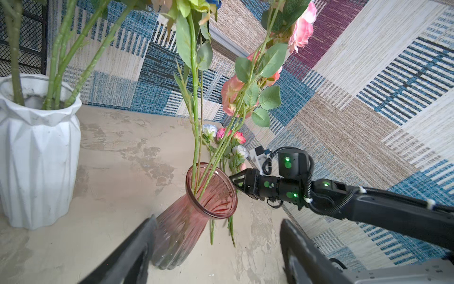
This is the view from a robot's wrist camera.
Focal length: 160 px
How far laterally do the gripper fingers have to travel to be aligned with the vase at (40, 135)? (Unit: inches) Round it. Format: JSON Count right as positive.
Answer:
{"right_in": -8}
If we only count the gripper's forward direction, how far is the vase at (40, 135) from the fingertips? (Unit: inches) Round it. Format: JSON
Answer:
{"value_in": 4}
